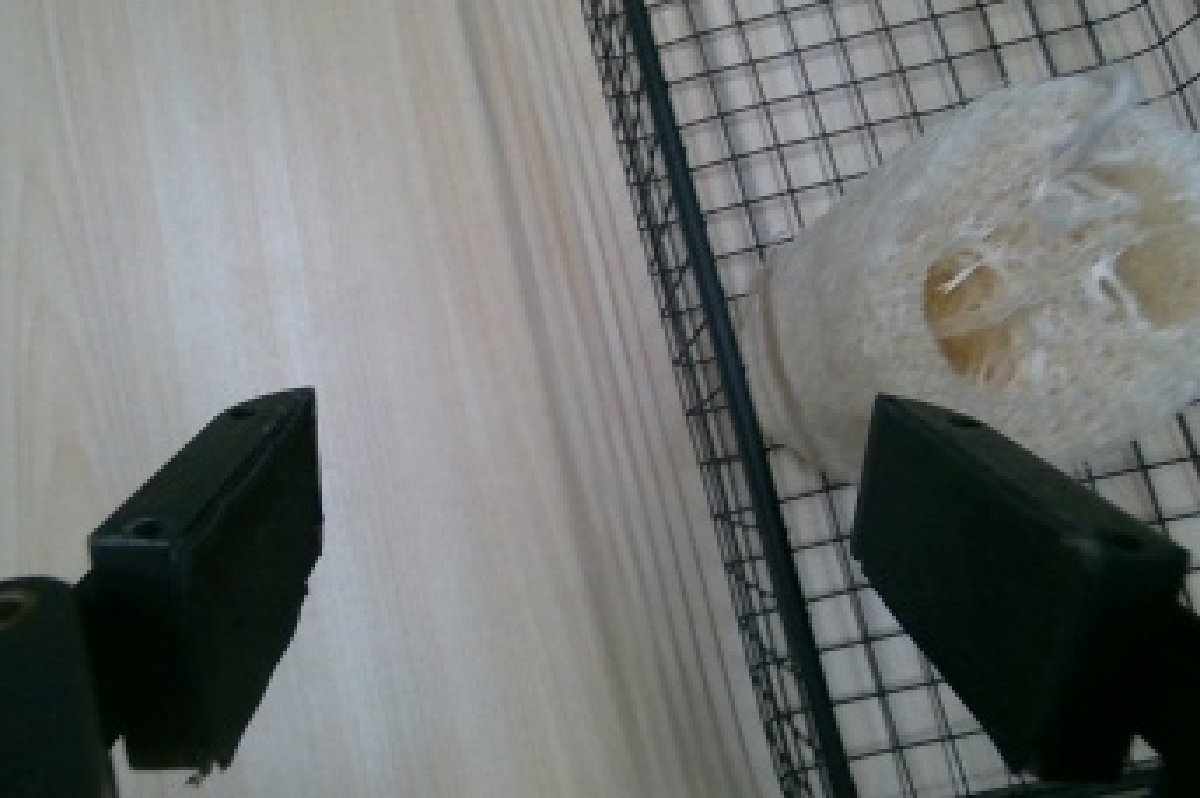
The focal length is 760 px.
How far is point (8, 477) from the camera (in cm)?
21.8
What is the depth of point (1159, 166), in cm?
11.8
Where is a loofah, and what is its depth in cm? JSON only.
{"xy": [1016, 285], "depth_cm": 12.2}
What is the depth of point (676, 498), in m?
0.20
